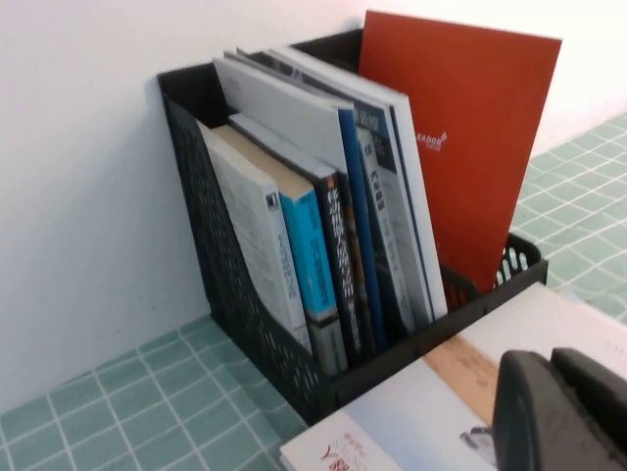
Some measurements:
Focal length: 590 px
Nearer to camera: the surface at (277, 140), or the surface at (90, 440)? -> the surface at (277, 140)
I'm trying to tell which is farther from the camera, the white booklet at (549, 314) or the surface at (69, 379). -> the surface at (69, 379)
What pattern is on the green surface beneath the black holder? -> A grid of pale lines
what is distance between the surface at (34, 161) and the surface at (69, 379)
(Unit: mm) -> approx. 233 millimetres
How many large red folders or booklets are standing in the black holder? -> One
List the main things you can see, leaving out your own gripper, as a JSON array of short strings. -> ["black file holder", "upright books", "red folder or booklet", "white printed item lying flat", "green grid-patterned surface", "white wall"]
